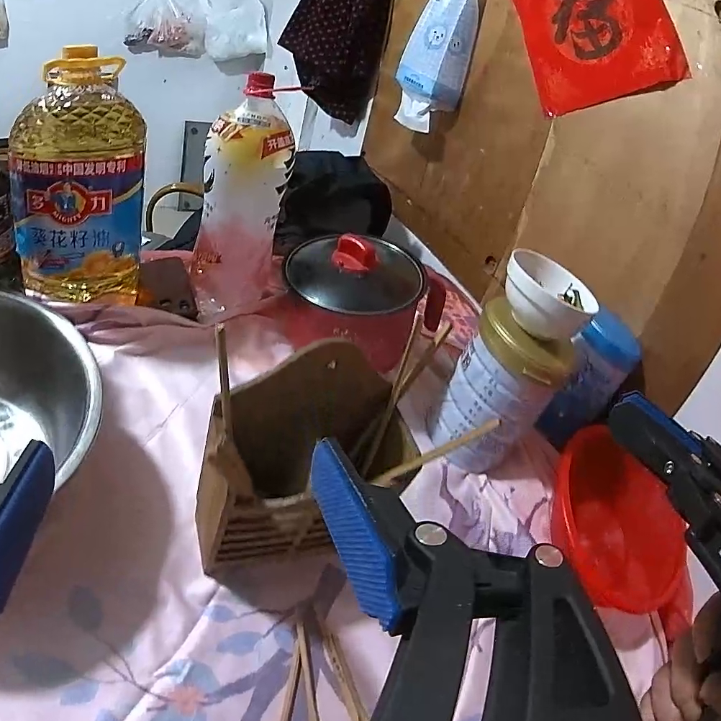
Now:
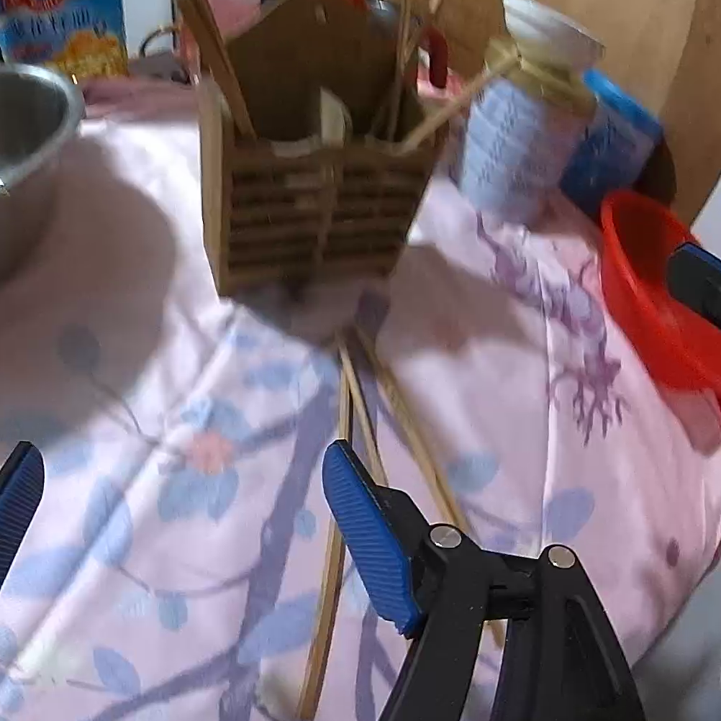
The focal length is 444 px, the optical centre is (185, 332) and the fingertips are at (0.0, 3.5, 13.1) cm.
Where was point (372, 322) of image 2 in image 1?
[328, 595]
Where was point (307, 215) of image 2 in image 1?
[286, 532]
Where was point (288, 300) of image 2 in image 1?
[261, 577]
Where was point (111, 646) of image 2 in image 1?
out of view
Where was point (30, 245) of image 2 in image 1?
[44, 509]
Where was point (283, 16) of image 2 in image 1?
[294, 369]
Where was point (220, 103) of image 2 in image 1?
[227, 477]
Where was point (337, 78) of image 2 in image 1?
[334, 408]
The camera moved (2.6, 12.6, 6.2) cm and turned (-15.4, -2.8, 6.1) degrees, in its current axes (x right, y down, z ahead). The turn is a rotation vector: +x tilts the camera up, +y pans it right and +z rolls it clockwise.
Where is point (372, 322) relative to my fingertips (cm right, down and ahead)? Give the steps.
Match in image 1: (328, 595)
Lens distortion: too large to triangulate
Depth by eye ≈ 29.3 cm
Right of the camera ≈ 13.2 cm
Down from the camera ≈ -0.7 cm
Offset = (right, down, depth) − fingertips = (13.2, -0.7, 29.3) − (0.0, 3.5, 13.1) = (13.2, -4.2, 16.2) cm
Between the fingers? no
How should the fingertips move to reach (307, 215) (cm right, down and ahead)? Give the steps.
Match in image 1: (286, 532)
Lens distortion: too large to triangulate
Depth by eye ≈ 25.7 cm
Right of the camera ≈ 7.5 cm
Down from the camera ≈ -7.1 cm
Offset = (right, down, depth) − fingertips = (7.5, -7.1, 25.7) − (0.0, 3.5, 13.1) = (7.5, -10.6, 12.6) cm
Between the fingers? no
